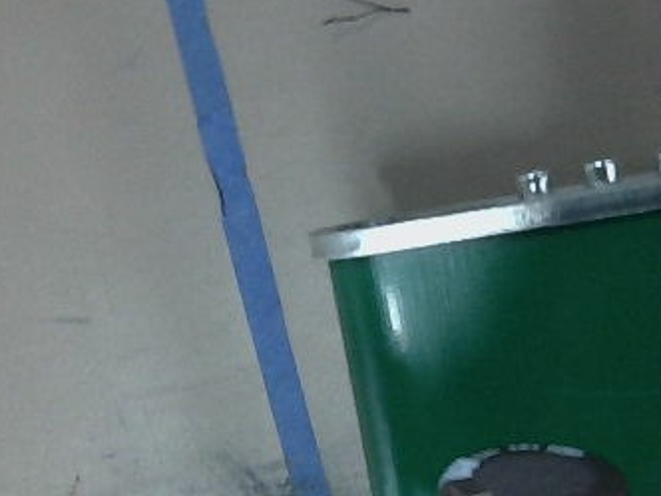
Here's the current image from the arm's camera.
Let me know the depth of the spot at (218, 222).
10.4 in
Relative to the spot at (538, 459), how far back does the spot at (291, 154) sit?
4.2 in
Does the spot at (439, 146) lie beyond 20 in of the camera? Yes or no?
no
Check whether the distance from the camera to the spot at (6, 56) is below 20 in. Yes or no?
yes
